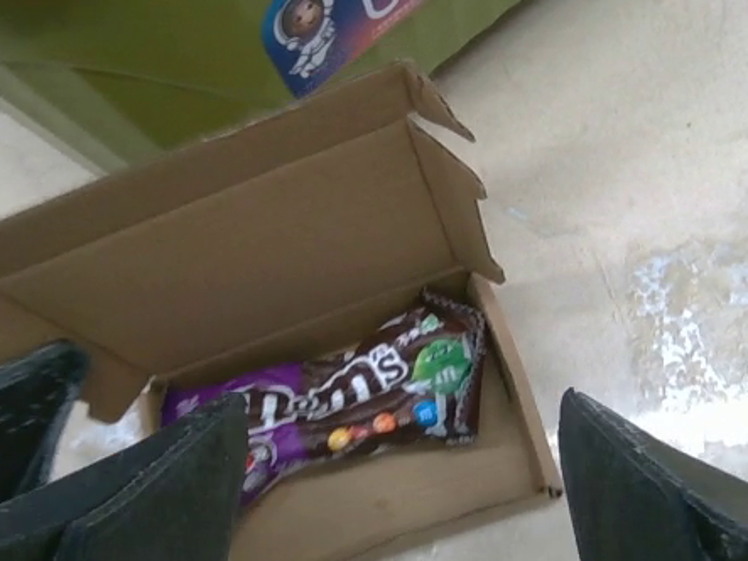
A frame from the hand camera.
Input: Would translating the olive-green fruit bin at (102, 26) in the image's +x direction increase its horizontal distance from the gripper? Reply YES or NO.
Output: NO.
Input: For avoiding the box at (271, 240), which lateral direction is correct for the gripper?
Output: Right.
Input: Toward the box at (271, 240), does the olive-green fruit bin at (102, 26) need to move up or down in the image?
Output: Down.
